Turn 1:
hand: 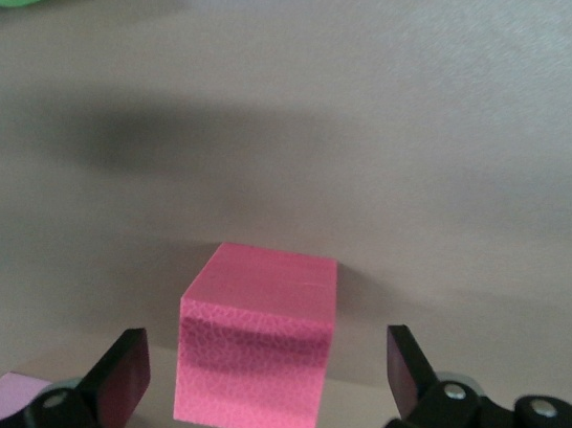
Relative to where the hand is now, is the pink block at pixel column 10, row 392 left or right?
Left.
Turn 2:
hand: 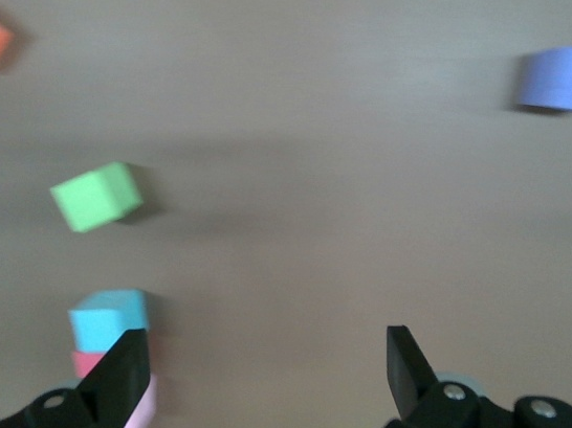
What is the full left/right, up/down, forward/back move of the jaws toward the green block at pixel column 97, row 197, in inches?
8.5 inches left / 0.4 inches up / 12.2 inches forward.
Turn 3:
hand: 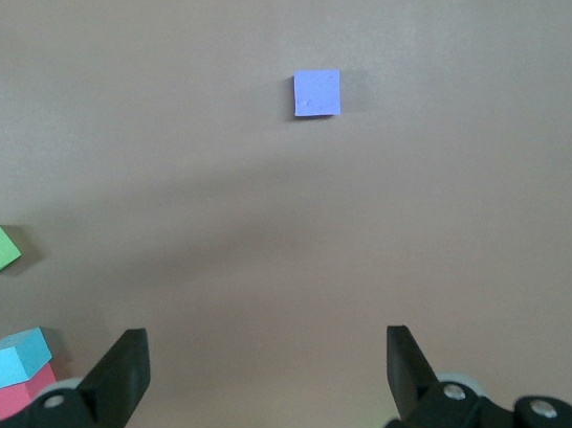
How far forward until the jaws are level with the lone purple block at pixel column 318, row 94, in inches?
15.3 inches.
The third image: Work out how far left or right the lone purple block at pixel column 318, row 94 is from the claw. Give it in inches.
1.7 inches right.
